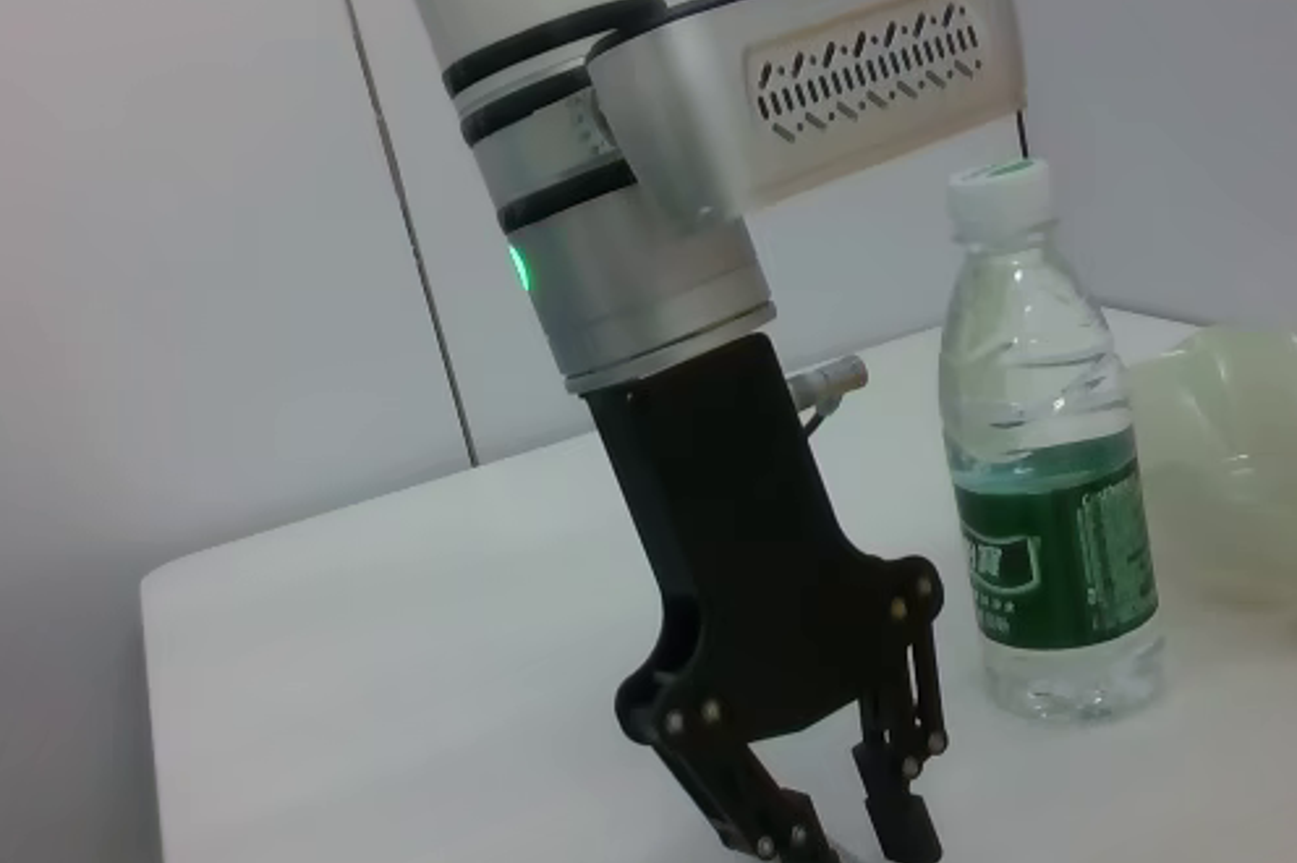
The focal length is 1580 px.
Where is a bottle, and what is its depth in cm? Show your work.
Position in the image: (1039, 440)
Endpoints: (1000, 167), (1080, 721)
Span in the image = √((1080 - 1000)² + (721 - 167)²) = 560 px
Physical span ≈ 18.2 cm
Distance from the camera = focal length × physical span / span in the image = 1580 × 18.2 / 560 = 51.4 cm
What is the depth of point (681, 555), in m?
0.375
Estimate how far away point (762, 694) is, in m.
0.384
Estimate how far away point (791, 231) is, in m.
1.003
